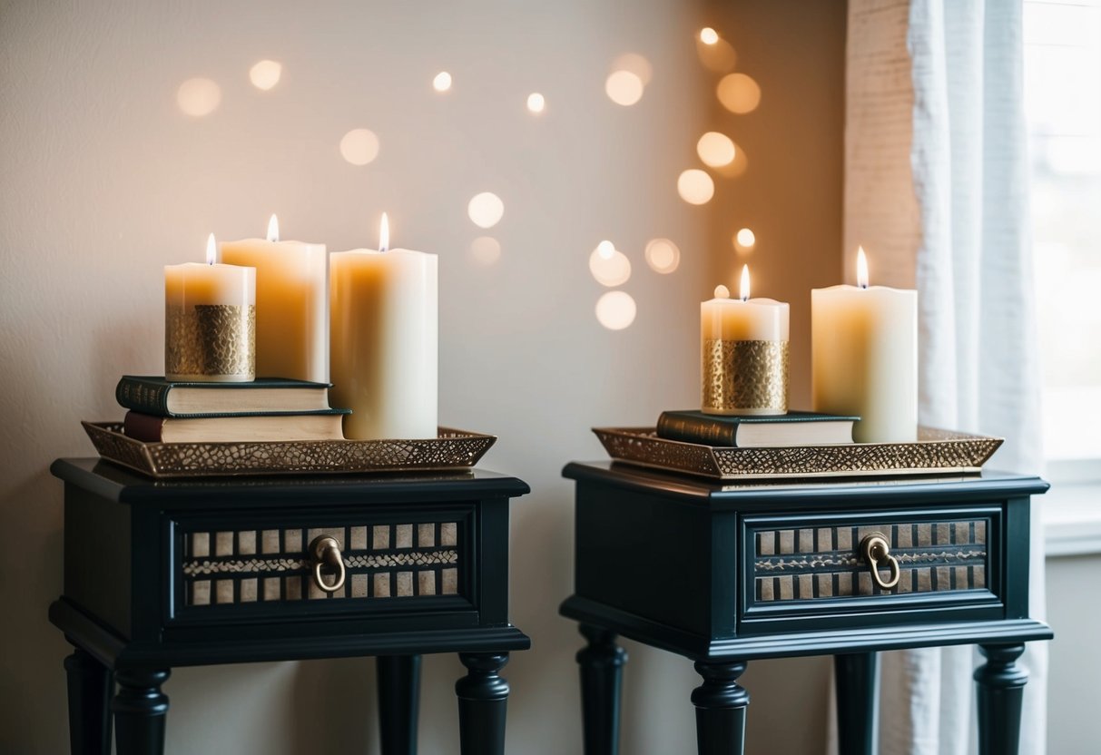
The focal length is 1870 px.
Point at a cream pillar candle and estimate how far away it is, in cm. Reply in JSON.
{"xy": [386, 340], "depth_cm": 161.8}
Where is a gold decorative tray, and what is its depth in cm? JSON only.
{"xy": [289, 455], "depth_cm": 154.8}
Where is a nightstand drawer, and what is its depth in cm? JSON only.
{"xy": [321, 569], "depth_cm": 153.8}
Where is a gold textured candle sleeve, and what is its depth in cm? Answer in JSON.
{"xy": [211, 342], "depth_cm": 157.2}
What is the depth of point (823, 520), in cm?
164.4
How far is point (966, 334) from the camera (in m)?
1.947
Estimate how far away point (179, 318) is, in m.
1.584
